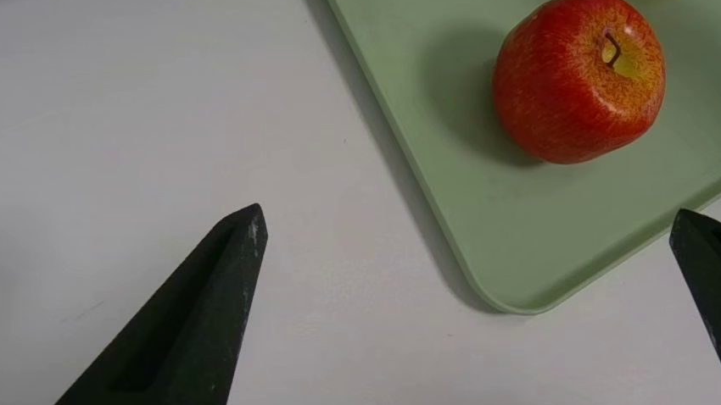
How far does the spot at pixel [533, 280] lie from the point of view of this shot? Answer in m. Return JSON. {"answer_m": 0.273}
Find the distance between the spot at pixel [522, 160] and the camera. Answer in m. Return JSON. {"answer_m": 0.289}
Less than 0.7m between the lens and the spot at pixel [421, 187]? Return JSON. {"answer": true}
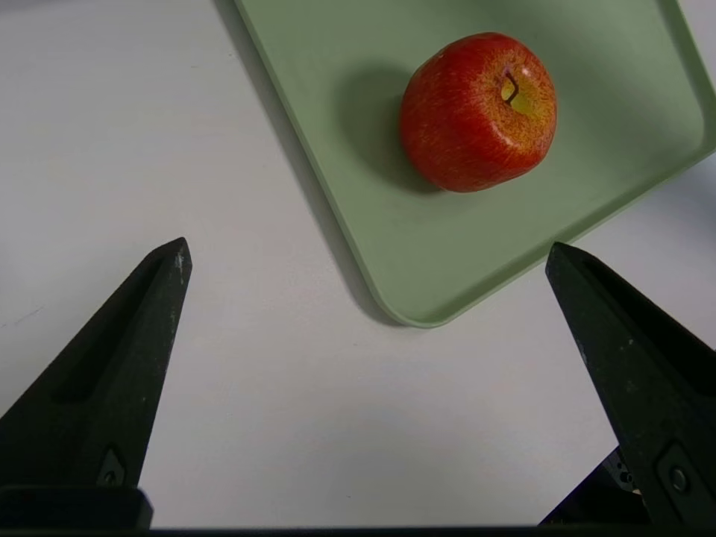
How far does the spot at pixel [236, 312] lie from the point of view of this shot? Answer in m. Return JSON. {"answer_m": 0.233}
Find the distance between the spot at pixel [702, 313] and the camera. Answer in m. Return JSON. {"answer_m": 0.393}
Less than 0.1m between the lens and the spot at pixel [421, 297]? Return JSON. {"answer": false}
